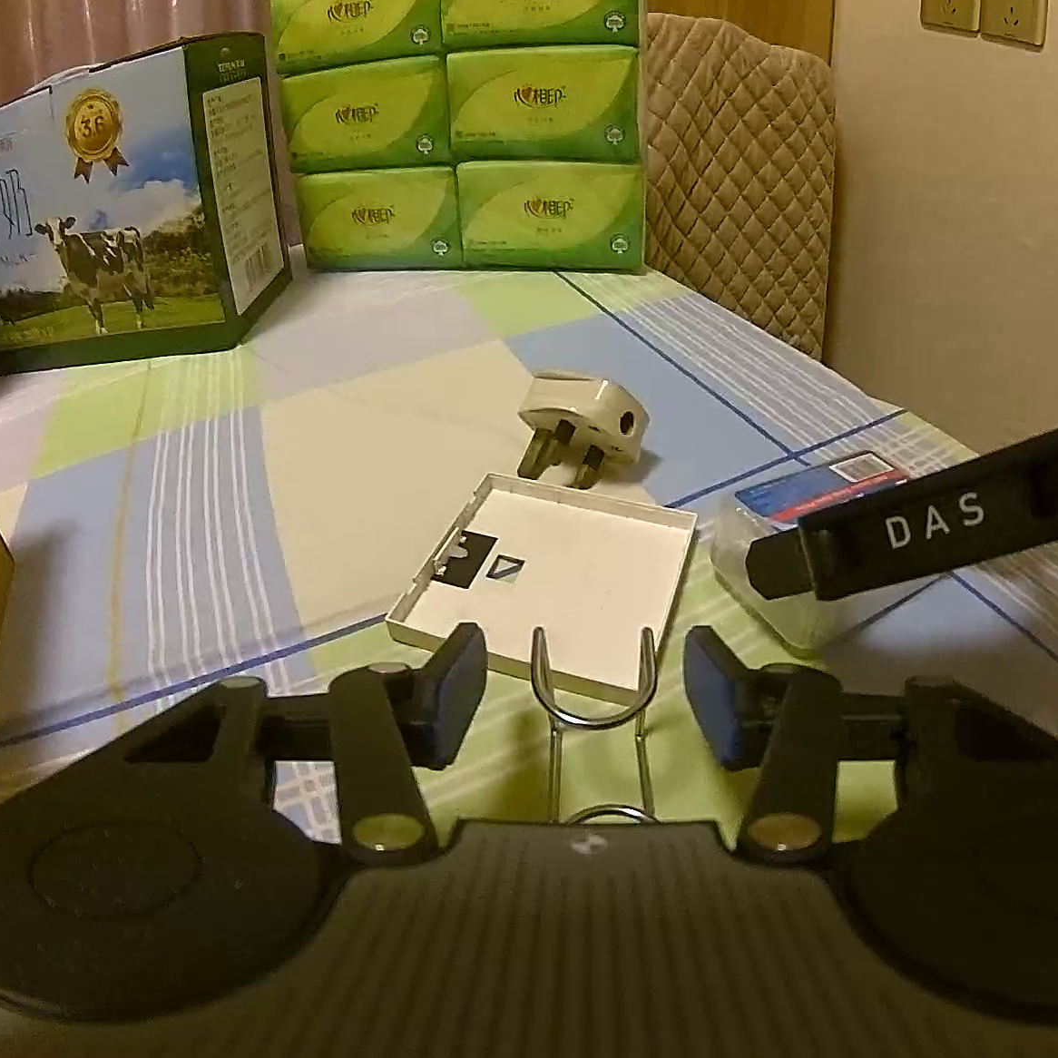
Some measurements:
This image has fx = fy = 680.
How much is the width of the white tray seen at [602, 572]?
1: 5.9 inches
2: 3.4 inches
2
